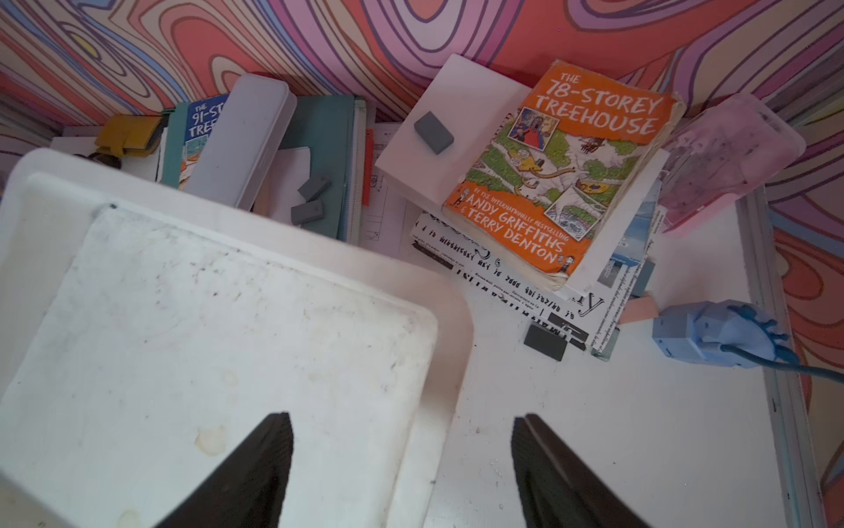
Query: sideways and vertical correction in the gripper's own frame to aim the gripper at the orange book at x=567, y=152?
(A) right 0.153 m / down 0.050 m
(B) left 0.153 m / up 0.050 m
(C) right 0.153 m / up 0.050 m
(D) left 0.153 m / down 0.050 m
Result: C
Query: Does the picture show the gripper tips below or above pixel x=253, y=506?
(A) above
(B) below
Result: A
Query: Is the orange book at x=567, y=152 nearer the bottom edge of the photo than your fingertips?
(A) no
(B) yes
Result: A
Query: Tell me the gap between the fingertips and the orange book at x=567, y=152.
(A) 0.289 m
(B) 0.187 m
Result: A
